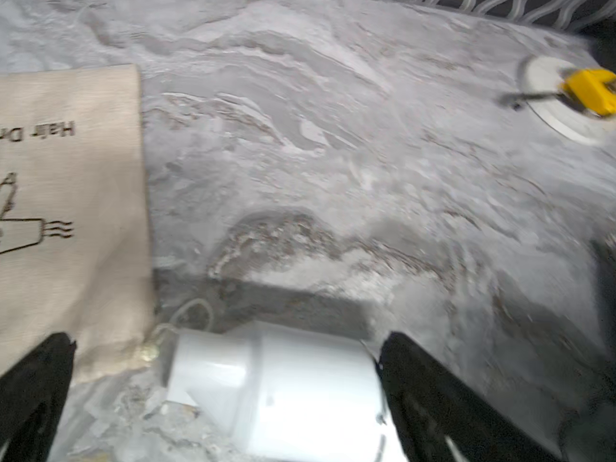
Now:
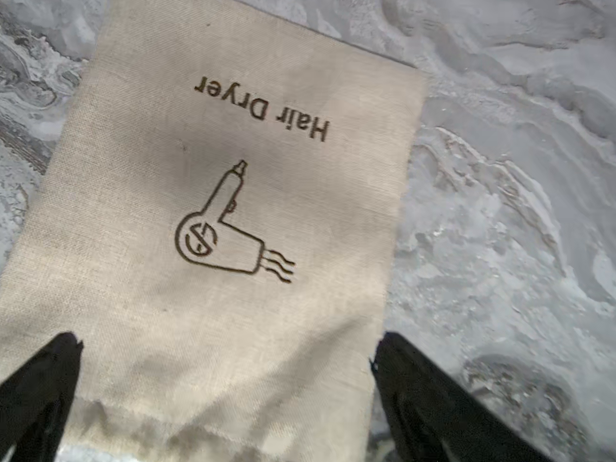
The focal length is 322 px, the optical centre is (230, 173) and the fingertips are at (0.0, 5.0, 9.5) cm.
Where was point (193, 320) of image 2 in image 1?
out of view
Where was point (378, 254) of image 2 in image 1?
[132, 187]
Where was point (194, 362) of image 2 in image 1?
[4, 326]
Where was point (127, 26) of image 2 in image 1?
out of view
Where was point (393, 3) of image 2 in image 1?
[105, 33]
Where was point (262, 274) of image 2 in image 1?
[47, 240]
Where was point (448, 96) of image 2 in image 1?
[164, 72]
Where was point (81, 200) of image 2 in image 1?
out of view
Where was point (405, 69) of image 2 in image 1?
[118, 67]
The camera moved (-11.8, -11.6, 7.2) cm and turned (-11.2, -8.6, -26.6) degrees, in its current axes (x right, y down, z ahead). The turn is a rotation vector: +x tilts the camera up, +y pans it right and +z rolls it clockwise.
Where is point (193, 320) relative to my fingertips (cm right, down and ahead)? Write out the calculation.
Same point in image 1: out of view, so can't triangulate
Estimated depth ≈ 18.2 cm
Right of the camera ≈ -2.1 cm
Down from the camera ≈ 7.8 cm
From the fingertips = (right, down, depth) - fingertips = (-2.1, 7.8, 18.2) - (0.0, 5.0, 9.5) = (-2.1, 2.8, 8.7) cm
Between the fingers? no
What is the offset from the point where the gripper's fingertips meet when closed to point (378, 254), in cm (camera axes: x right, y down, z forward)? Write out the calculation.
Same point in image 1: (132, 187)
Lens distortion: small
Without the rotation = (132, 187) rotated by (11.2, 8.6, 26.6) degrees = (198, 92)
Parallax in x = 198 - 378 = -180 px
Pixels from centre = 198 - 230 = -32 px
Depth = (focal length · move right - pixels from centre · move ahead) / parallax = (322 · (-11.8) - (-32) · 7.2) / (-180) = (-3799.6 - (-230.4)) / (-180) = -3569.2 / (-180) = 19.8 cm
Right of the camera ≈ 9.2 cm
Down from the camera ≈ 4.7 cm
From the fingertips = (right, down, depth) - fingertips = (9.2, 4.7, 19.8) - (0.0, 5.0, 9.5) = (9.2, -0.3, 10.3) cm
Between the fingers? no
